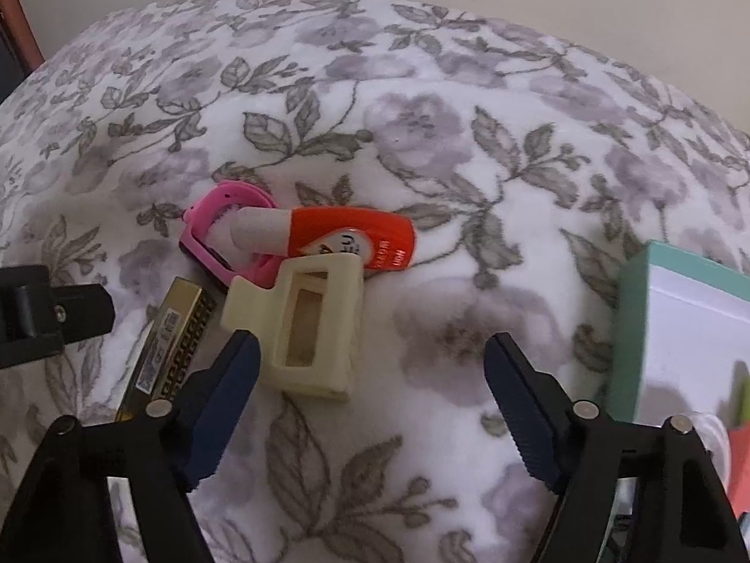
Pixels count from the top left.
Planning a pinch grasp on the white cap at pixel <258, 229>: how wide is it, in metres? Number only. Answer: 0.019
Camera distance of the white cap at pixel <258, 229>, in metres? Number only. Answer: 0.142
